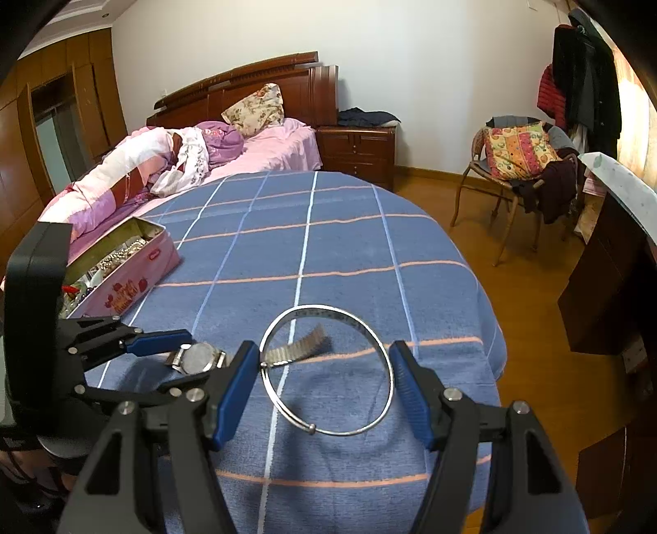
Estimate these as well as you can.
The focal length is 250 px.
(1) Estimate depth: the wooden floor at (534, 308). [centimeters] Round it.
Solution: 81 cm
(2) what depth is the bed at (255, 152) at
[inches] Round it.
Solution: 47 in
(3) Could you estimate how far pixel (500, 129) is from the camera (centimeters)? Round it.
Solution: 90 cm
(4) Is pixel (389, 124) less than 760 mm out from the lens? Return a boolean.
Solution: false
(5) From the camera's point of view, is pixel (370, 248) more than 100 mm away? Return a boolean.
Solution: true
